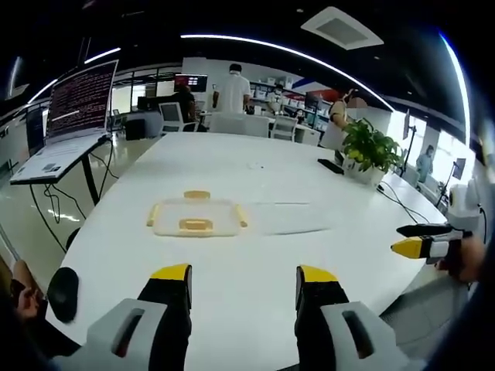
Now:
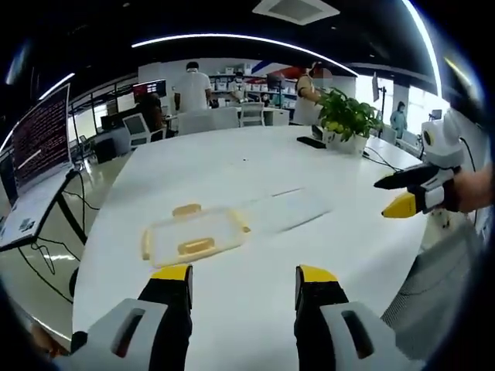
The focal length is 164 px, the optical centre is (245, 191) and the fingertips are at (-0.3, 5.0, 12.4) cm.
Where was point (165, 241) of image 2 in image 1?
[170, 216]
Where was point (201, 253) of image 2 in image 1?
[199, 231]
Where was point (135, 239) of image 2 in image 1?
[145, 208]
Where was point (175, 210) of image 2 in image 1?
[187, 193]
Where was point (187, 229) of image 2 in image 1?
[192, 211]
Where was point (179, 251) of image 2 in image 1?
[180, 225]
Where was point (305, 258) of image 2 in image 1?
[303, 261]
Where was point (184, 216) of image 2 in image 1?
[193, 199]
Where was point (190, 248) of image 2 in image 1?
[190, 225]
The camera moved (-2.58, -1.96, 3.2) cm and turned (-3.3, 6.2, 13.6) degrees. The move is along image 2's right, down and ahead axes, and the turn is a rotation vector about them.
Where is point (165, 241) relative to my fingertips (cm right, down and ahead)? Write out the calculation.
Same point in image 1: (170, 216)
Lens distortion: too large to triangulate
Estimated depth ≈ 26.7 cm
Right of the camera ≈ -14.9 cm
Down from the camera ≈ 9.3 cm
From the fingertips = (right, down, depth) − fingertips = (-14.9, 9.3, 26.7) − (-0.3, 5.0, 12.4) = (-14.6, 4.3, 14.3) cm
Between the fingers? no
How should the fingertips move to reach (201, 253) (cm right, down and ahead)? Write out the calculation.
Same point in image 1: (199, 231)
Lens distortion: too large to triangulate
Estimated depth ≈ 24.0 cm
Right of the camera ≈ -7.0 cm
Down from the camera ≈ 9.8 cm
From the fingertips = (right, down, depth) − fingertips = (-7.0, 9.8, 24.0) − (-0.3, 5.0, 12.4) = (-6.7, 4.8, 11.6) cm
Between the fingers? no
